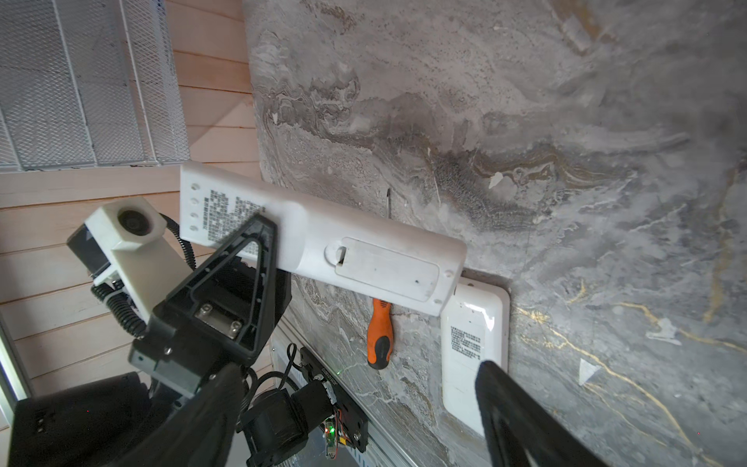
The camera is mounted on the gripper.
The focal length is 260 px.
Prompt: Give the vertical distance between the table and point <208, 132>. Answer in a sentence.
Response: Relative to the table, the height of point <208, 132> is 2.9 inches.

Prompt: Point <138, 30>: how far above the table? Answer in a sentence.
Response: Measured up from the table, point <138, 30> is at 6.5 inches.

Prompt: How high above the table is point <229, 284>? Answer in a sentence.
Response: Point <229, 284> is 6.6 inches above the table.

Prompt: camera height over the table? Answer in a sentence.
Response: The camera is 7.9 inches above the table.

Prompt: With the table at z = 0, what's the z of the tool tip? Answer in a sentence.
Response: The fingertips are 6.1 inches off the table.

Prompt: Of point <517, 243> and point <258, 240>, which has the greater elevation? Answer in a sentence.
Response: The one that's higher is point <258, 240>.

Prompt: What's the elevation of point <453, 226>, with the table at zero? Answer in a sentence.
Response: Relative to the table, the height of point <453, 226> is 0.0 inches.

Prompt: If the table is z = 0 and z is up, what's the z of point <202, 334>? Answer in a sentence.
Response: Measured up from the table, point <202, 334> is at 7.4 inches.

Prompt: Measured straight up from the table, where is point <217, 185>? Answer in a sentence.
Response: Measured up from the table, point <217, 185> is at 6.6 inches.

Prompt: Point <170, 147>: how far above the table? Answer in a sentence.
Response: Relative to the table, the height of point <170, 147> is 6.1 inches.

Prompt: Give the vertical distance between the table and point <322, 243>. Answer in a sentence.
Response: Relative to the table, the height of point <322, 243> is 4.9 inches.

